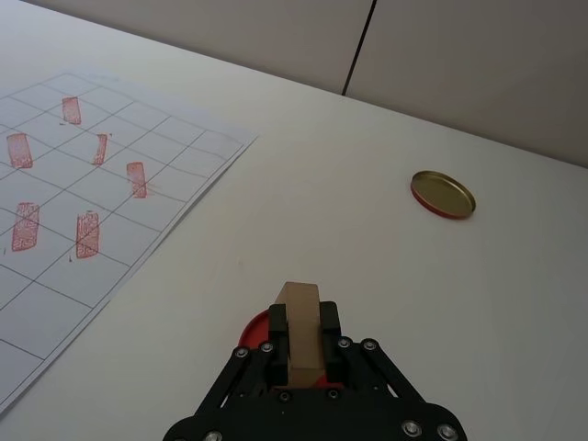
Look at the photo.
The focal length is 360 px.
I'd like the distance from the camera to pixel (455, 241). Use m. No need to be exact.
approximately 0.31 metres
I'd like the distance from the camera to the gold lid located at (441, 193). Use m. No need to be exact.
approximately 0.35 metres
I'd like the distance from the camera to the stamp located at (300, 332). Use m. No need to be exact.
approximately 0.16 metres
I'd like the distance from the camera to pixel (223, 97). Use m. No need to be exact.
approximately 0.38 metres
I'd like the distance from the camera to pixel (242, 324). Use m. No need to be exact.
approximately 0.21 metres
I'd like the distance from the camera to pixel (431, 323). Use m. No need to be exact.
approximately 0.24 metres
